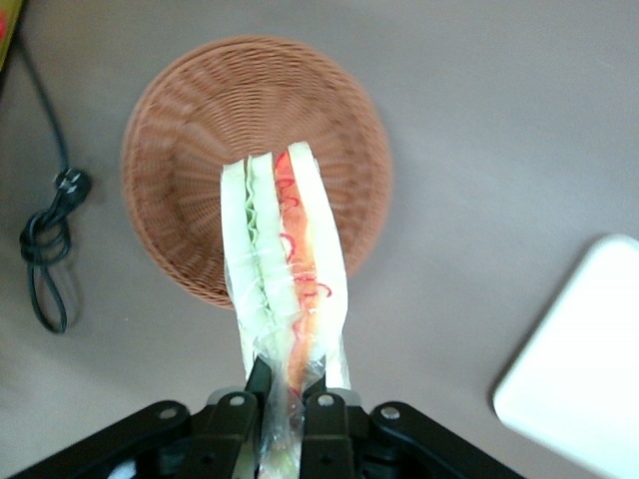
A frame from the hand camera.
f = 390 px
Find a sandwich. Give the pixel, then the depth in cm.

(282, 270), 15.8 centimetres

